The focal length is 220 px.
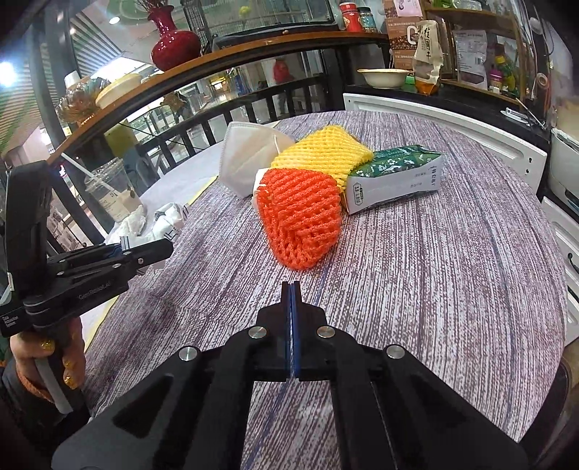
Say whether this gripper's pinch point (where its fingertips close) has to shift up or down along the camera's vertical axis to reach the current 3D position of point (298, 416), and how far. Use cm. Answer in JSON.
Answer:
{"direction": "down", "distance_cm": 7.8}

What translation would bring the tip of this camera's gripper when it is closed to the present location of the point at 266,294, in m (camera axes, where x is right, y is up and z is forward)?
(-0.022, -0.014, 0.054)

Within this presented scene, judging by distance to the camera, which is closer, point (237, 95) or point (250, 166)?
point (250, 166)

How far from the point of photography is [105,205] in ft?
0.96

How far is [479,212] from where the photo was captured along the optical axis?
0.594ft

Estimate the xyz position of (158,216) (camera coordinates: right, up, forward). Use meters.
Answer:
(-0.127, 0.017, 0.187)

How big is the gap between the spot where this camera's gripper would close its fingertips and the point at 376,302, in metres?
0.07

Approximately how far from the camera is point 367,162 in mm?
201

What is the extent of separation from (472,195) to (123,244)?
0.37m

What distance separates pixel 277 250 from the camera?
197 mm

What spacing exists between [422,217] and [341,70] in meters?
1.31

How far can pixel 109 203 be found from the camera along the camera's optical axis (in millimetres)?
293

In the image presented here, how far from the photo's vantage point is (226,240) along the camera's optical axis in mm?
247

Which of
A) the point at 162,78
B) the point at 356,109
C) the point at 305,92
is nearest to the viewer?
the point at 162,78

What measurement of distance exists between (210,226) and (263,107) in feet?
4.06

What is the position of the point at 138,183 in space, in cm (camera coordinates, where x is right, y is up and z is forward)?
(-73.6, 24.6, 87.5)

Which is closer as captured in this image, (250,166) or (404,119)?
(250,166)

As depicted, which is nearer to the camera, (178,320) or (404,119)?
(178,320)

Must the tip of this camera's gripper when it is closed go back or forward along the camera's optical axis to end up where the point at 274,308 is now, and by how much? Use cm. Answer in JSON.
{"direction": "back", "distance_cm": 3.0}

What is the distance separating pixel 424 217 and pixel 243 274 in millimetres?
190

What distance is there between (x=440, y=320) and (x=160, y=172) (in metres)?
1.46

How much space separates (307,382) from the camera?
0.12 m

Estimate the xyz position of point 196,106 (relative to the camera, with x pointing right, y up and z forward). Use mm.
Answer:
(-567, 770, 1091)

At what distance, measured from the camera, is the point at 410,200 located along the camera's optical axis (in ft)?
0.73

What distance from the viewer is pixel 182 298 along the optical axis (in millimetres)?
198

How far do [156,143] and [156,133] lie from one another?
0.07m

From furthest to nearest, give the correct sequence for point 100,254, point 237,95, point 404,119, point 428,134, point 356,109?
1. point 237,95
2. point 356,109
3. point 404,119
4. point 428,134
5. point 100,254
